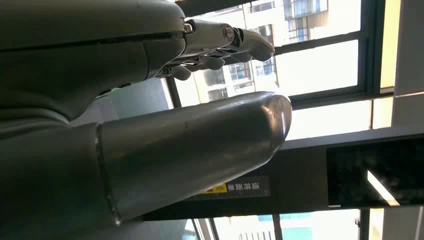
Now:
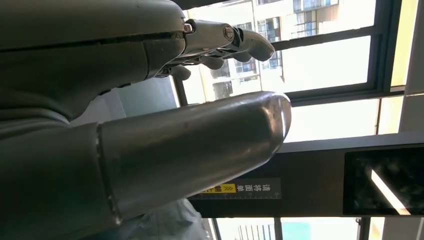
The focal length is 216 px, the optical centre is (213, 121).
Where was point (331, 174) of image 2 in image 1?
[315, 170]
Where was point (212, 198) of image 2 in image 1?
[205, 198]
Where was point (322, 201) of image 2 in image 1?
[309, 196]
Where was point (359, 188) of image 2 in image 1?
[342, 182]
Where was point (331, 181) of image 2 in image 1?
[316, 177]
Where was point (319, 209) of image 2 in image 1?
[307, 204]
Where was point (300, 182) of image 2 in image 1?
[287, 179]
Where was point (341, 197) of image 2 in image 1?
[326, 192]
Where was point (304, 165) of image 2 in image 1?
[289, 162]
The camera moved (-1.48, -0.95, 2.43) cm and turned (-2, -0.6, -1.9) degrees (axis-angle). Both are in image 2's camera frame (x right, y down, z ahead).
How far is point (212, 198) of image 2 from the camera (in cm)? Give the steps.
Same point in image 1: (205, 198)
Lens distortion: small
With the camera's turn undone = (205, 198) rotated by (2, 0.6, 1.9) degrees = (205, 189)
Disparity in y = 189 - 198 = -9 px, too small to triangulate
Depth ≈ 45.1 cm
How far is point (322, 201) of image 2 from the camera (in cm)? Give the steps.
Same point in image 1: (309, 196)
Lens distortion: small
With the camera's turn undone = (309, 196) rotated by (2, 0.6, 1.9) degrees = (308, 191)
Disparity in x = 308 - 322 = -14 px
Pixels from centre = 308 - 213 = 95 px
Depth = (focal length × move right - pixels from centre × move ahead) / disparity = (216 × (-1.48) - 95 × 2.43) / (-14) = (-319.68 - 230.85) / (-14) = -550.53 / (-14) = 39.3 cm
